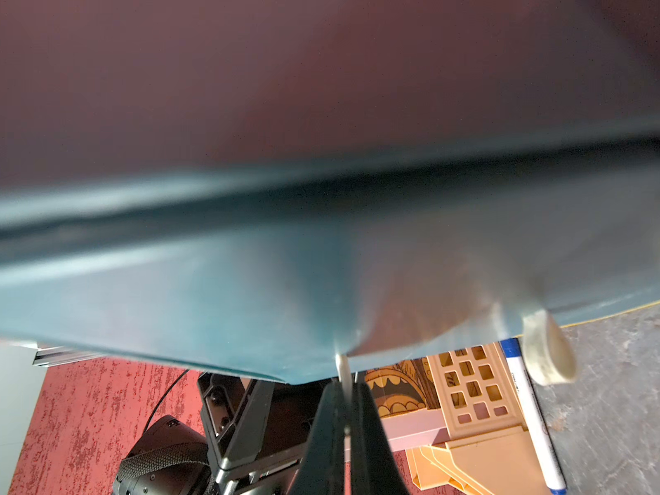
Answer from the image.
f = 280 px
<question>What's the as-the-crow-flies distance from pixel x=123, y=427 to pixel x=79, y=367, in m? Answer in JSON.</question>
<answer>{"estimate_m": 0.198}</answer>
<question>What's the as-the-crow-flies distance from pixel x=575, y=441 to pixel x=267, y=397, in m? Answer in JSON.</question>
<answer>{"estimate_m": 0.268}</answer>
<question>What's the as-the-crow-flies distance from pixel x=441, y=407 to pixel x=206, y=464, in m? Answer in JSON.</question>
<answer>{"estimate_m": 0.236}</answer>
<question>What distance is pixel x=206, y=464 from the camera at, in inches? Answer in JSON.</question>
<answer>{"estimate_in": 9.4}</answer>
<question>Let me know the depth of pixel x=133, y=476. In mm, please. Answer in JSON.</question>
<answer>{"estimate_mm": 235}</answer>
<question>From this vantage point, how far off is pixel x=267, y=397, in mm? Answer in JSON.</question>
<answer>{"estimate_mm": 174}</answer>
